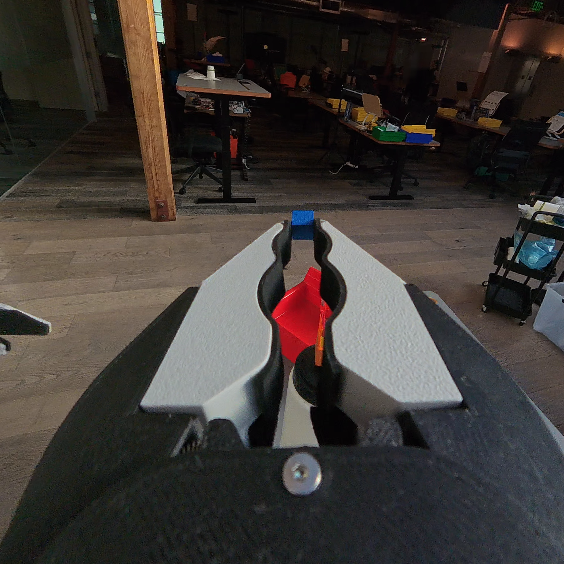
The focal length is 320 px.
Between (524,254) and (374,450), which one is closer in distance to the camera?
(374,450)

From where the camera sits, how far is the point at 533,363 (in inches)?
68.57

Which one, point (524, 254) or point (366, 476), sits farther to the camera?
point (524, 254)

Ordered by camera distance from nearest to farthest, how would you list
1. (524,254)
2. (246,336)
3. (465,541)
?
1. (465,541)
2. (246,336)
3. (524,254)

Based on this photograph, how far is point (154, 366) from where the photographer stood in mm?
76

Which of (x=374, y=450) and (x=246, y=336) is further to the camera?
(x=246, y=336)

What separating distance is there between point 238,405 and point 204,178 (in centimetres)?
386.9

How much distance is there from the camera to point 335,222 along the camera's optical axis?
9.757 ft

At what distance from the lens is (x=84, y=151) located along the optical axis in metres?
4.12

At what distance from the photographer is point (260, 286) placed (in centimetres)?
9.7

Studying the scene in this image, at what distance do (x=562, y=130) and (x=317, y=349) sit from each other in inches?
219.67

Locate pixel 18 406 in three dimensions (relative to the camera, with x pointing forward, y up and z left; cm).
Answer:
(143.8, -48.6, 104.9)

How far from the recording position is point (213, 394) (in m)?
0.07

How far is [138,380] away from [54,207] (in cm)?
339.0

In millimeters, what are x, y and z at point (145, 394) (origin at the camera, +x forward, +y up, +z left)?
(71, -23, 28)

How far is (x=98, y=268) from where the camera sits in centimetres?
219.3

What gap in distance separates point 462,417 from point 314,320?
77.3 cm

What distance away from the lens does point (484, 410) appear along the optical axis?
0.205ft

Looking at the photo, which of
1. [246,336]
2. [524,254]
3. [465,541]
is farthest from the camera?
[524,254]

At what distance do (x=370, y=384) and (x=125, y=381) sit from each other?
5.2 centimetres

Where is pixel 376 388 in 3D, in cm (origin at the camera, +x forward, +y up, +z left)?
(6.8, -2.2, -2.0)

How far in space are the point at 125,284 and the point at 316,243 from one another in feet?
7.15

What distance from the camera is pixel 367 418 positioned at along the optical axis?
0.07m
